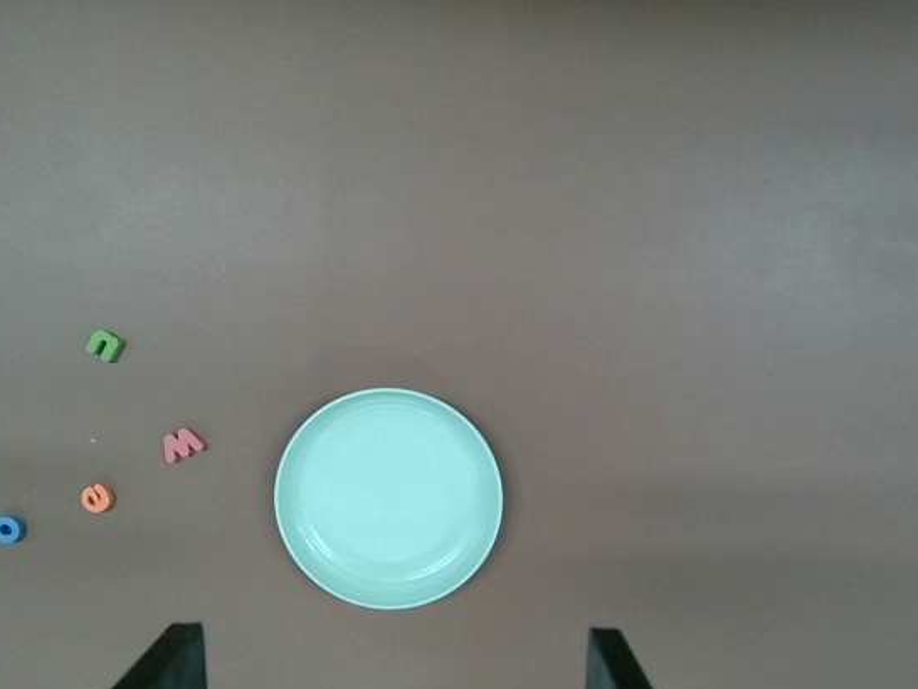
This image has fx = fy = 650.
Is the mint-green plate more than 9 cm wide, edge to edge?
yes
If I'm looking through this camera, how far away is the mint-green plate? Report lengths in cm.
58.4 cm
